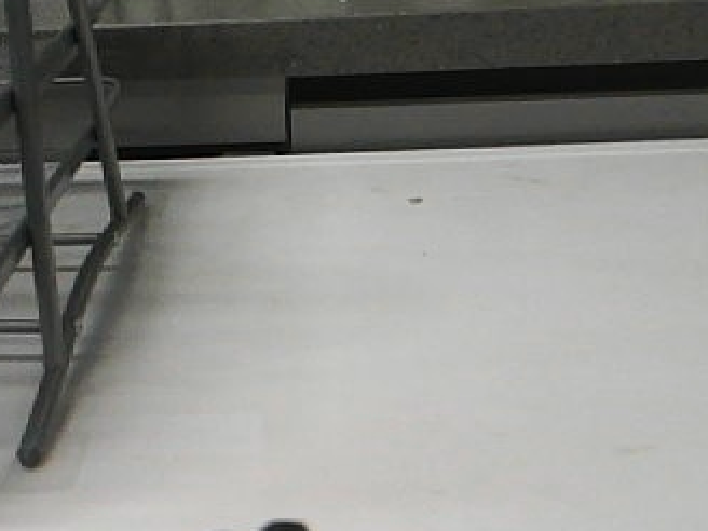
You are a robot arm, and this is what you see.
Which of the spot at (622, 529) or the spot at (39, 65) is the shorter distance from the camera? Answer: It's the spot at (622, 529).
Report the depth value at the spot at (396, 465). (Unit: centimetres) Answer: It's about 42.8 centimeters away.
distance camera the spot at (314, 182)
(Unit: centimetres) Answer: Maybe 69.8 centimeters.
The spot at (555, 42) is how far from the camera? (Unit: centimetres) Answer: 70.9 centimeters, roughly.
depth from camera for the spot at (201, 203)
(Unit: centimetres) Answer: Looks like 67.0 centimeters.
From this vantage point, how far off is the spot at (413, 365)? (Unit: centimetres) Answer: Its depth is about 49.5 centimeters.
